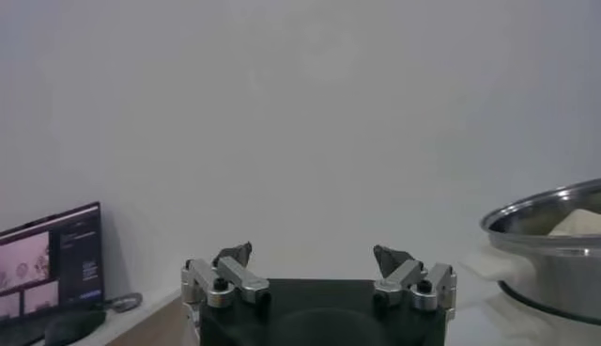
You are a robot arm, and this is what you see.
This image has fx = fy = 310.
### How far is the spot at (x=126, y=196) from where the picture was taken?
Close to 82.0 cm.

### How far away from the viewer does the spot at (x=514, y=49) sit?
The camera is 65.0 cm from the spot at (x=514, y=49).

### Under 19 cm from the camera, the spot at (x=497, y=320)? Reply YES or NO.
NO

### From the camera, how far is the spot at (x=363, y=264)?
70.1 cm, roughly.

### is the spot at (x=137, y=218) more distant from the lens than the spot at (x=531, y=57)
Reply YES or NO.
YES

